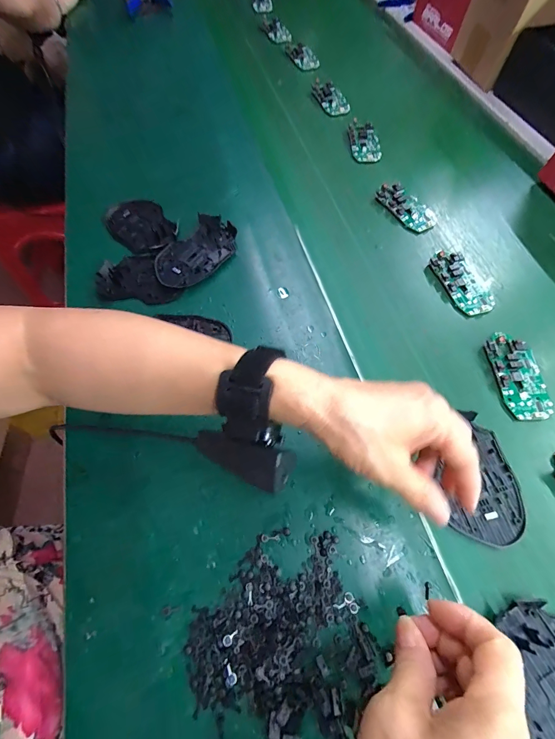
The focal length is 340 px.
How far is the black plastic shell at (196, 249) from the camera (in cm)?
41.9
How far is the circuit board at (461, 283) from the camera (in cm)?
40.6
